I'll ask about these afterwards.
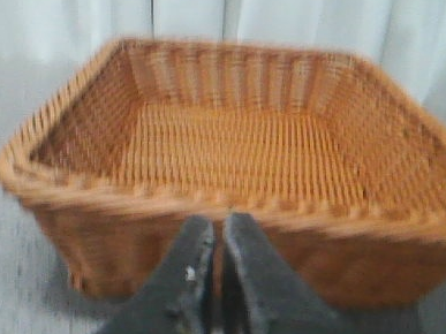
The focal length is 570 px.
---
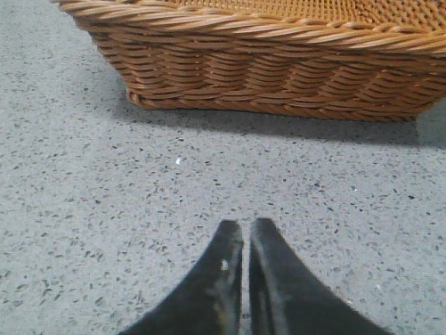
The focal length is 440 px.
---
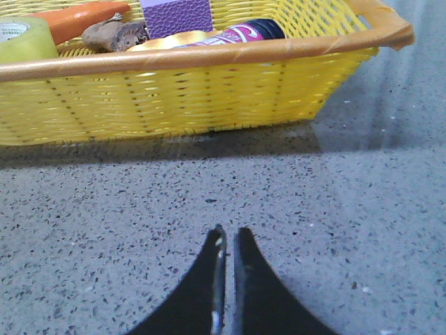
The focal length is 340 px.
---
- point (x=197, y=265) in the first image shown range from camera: 3.5 in
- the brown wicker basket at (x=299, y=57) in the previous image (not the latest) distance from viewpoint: 8.2 in
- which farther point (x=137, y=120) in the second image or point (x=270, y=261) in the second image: point (x=137, y=120) in the second image
